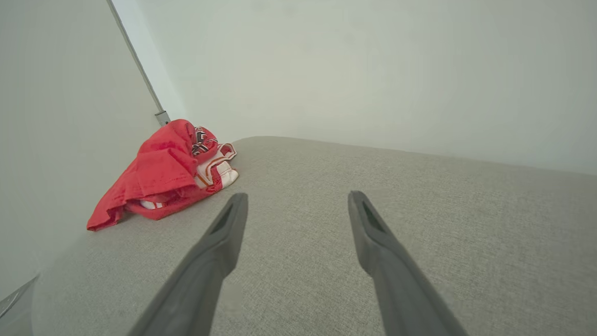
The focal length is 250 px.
Input: Which of pixel column 265, row 27 and pixel column 213, row 291 is at the greater distance from the camera?
Output: pixel column 265, row 27
Input: Determine whether pixel column 552, row 103 is positioned farther from the camera than pixel column 55, row 133. Yes or no?
Output: no
Input: Tell me the distance from the camera to pixel column 341, row 35. (Unit: cm)
Output: 53.1cm
